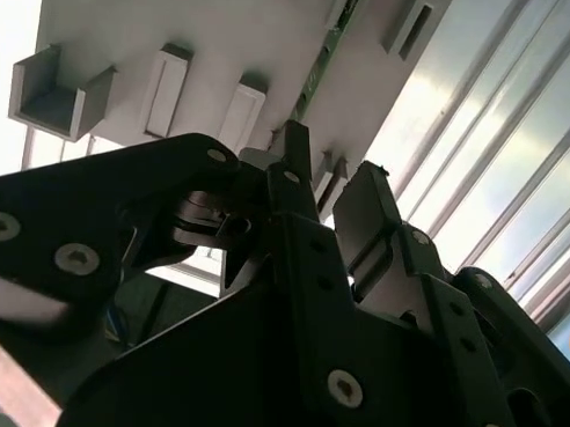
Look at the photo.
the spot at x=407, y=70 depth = 0.260 meters
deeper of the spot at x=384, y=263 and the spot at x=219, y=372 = the spot at x=384, y=263
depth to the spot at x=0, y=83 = 0.286 meters
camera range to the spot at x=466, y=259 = 0.341 meters
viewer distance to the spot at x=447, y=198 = 0.313 meters
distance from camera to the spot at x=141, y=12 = 0.249 meters
